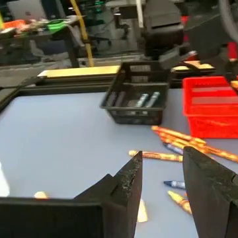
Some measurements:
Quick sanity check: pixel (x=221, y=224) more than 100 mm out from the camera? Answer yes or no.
No.
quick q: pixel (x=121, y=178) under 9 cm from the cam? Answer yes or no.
Yes.
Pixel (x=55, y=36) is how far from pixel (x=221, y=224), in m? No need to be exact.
1.97 m.
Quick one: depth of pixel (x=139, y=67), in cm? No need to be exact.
47 cm.
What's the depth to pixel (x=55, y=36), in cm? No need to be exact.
181 cm.
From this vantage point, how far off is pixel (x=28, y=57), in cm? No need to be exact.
352 cm.
